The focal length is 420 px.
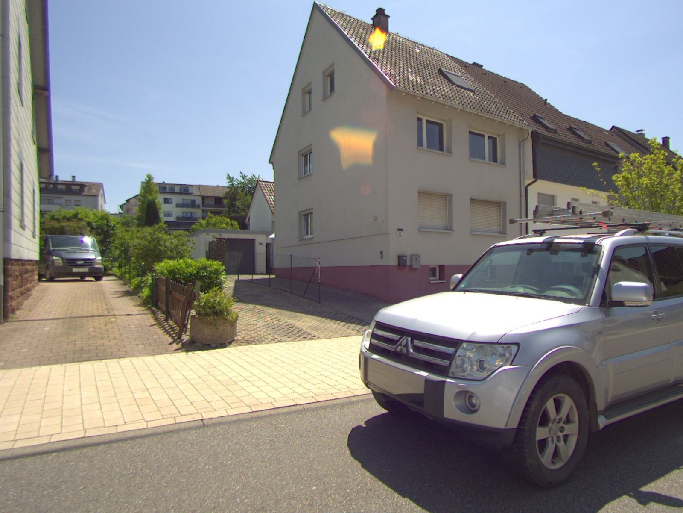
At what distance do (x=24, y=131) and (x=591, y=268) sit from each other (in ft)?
49.6

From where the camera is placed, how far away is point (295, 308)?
37.1 ft

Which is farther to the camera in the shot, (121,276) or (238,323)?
(121,276)

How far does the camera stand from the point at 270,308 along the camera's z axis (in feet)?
36.6

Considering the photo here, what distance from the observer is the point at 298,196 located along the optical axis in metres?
19.4

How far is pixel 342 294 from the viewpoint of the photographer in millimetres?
14076

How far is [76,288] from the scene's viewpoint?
13708mm

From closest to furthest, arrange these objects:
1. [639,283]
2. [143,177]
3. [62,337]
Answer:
1. [639,283]
2. [62,337]
3. [143,177]

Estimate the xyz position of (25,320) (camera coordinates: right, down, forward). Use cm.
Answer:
(-610, 118, 830)

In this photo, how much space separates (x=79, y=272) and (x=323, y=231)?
10.5 metres

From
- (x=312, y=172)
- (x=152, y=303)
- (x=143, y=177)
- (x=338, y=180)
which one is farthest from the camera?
(x=143, y=177)

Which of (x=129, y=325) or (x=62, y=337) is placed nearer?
(x=62, y=337)

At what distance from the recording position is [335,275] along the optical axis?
16.6 metres

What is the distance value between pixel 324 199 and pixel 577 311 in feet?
47.5

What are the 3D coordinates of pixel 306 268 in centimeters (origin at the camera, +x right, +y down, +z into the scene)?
(-156, 51, 1880)

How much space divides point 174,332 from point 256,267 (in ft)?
62.8

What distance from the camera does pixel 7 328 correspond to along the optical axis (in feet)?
25.0

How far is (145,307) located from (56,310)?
5.94 ft

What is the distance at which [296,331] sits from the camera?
873cm

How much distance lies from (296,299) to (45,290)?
25.3 ft

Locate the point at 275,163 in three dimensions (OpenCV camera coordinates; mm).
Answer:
(-3439, -4599, 21906)

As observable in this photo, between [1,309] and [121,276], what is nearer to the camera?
[1,309]

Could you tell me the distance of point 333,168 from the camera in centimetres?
1655
